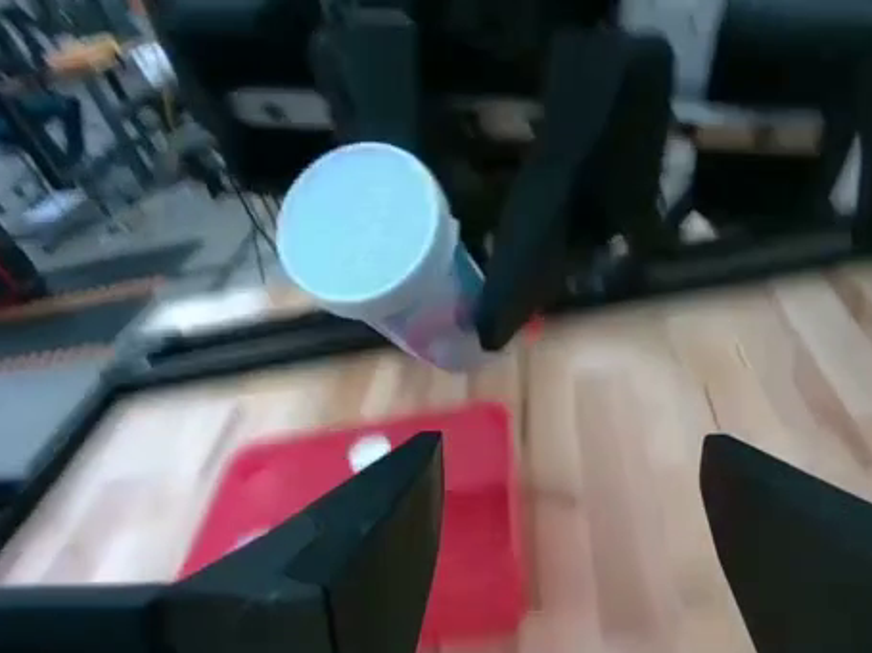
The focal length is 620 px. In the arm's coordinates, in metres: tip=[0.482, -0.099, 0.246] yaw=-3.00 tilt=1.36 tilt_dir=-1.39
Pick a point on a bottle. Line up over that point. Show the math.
Bottle: at (372, 244)
Going straight down, the gripper lands: below the image
Error right in the image: about -0.024 m
Error up in the image: about 0.002 m
Image right, in the arm's axes = (cos(yaw), sin(yaw)) = (cos(-3.00), sin(-3.00)) = (-0.990, -0.141)
Image up, in the arm's axes = (-sin(yaw), cos(yaw)) = (0.141, -0.990)
Move = error right * image right + error up * image up = -0.024 * (-0.990, -0.141) + 0.002 * (0.141, -0.990) = (0.024, 0.001) m
Goal = tip + move = (0.482, -0.099) + (0.024, 0.001) = (0.506, -0.098) m
Length of the move = sqrt(0.024^2 + 0.001^2) = 0.024 m
Lined up to begin with (within 0.02 m)? 0.024 >= 0.02, so no
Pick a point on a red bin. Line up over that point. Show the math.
Red bin: at (472, 527)
Going straight down, the gripper lands: below the image
Error right in the image: about -0.080 m
Error up in the image: about 0.184 m
Image right, in the arm's axes = (cos(yaw), sin(yaw)) = (cos(-3.00), sin(-3.00)) = (-0.990, -0.141)
Image up, in the arm's axes = (-sin(yaw), cos(yaw)) = (0.141, -0.990)
Move = error right * image right + error up * image up = -0.080 * (-0.990, -0.141) + 0.184 * (0.141, -0.990) = (0.105, -0.171) m
Goal = tip + move = (0.482, -0.099) + (0.105, -0.171) = (0.587, -0.270) m
Length of the move = sqrt(0.105^2 + (-0.171)^2) = 0.201 m
Lined up to begin with (within 0.02 m)? 0.201 >= 0.02, so no
